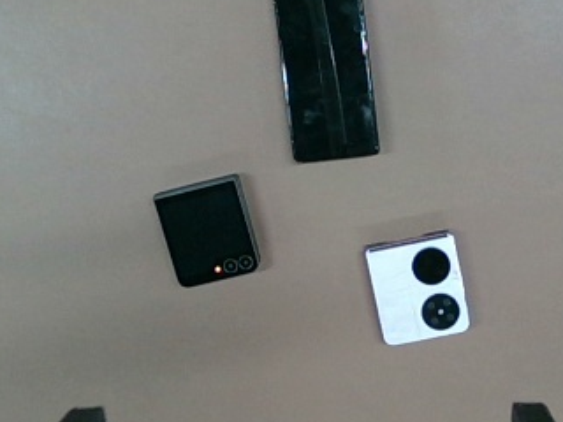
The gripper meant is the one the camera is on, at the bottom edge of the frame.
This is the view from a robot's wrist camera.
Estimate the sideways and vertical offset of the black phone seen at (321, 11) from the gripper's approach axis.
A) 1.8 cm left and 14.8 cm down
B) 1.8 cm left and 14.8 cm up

B) 1.8 cm left and 14.8 cm up

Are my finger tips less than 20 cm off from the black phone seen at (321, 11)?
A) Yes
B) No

B) No

